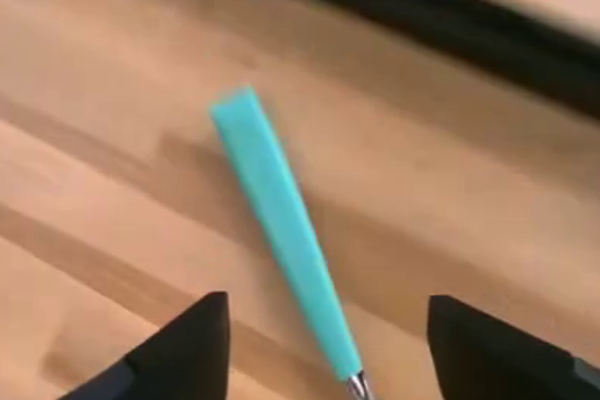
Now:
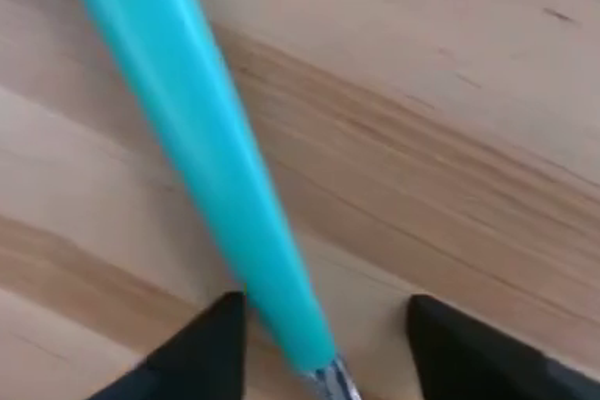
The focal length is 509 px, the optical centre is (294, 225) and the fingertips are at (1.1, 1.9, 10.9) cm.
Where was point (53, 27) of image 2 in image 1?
[220, 191]
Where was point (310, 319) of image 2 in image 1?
[344, 341]
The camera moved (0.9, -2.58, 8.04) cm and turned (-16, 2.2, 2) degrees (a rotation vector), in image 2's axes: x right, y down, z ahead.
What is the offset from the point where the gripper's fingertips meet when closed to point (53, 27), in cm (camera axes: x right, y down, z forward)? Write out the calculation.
Same point in image 1: (220, 191)
Lens distortion: small
With the camera's turn undone = (220, 191) rotated by (16, -2.2, -2) degrees = (191, 44)
Shift in x = 191 − 53 = 138 px
Pixels from centre = 191 − 294 = -103 px
Depth = (focal length × move right − pixels from centre × move ahead) ÷ shift = (509 × 0.9 − (-103) × 8.04) ÷ 138 = (458.1 − (-828.12)) ÷ 138 = 1286.22 ÷ 138 = 9.3 cm
Right of the camera = (x − centre x) × depth ÷ focal length = (53 − 294) × 9.3 ÷ 509 = -4.4 cm
Down from the camera = (y − centre y) × depth ÷ focal length = (27 − 225) × 9.3 ÷ 509 = -3.6 cm
From the fingertips = (right, down, depth) − fingertips = (-4.4, -3.6, 9.3) − (1.1, 1.9, 10.9) = (-5.5, -5.5, -1.6) cm
Between the fingers? no
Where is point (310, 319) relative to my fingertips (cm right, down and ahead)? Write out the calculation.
Same point in image 1: (344, 341)
Lens distortion: small
With the camera's turn undone = (344, 341) rotated by (16, -2.2, -2) degrees = (325, 195)
Shift in y = 195 − 319 = -124 px
Pixels from centre = 195 − 225 = -30 px
Depth = (focal length × move down − pixels from centre × move ahead) ÷ shift = (509 × (-2.58) − (-30) × 8.04) ÷ (-124) = (-1313.22 − (-241.2)) ÷ (-124) = -1072.02 ÷ (-124) = 8.6 cm
Right of the camera = (x − centre x) × depth ÷ focal length = (310 − 294) × 8.6 ÷ 509 = 0.3 cm
Down from the camera = (y − centre y) × depth ÷ focal length = (319 − 225) × 8.6 ÷ 509 = 1.6 cm
From the fingertips = (right, down, depth) − fingertips = (0.3, 1.6, 8.6) − (1.1, 1.9, 10.9) = (-0.8, -0.3, -2.3) cm
Between the fingers? maybe
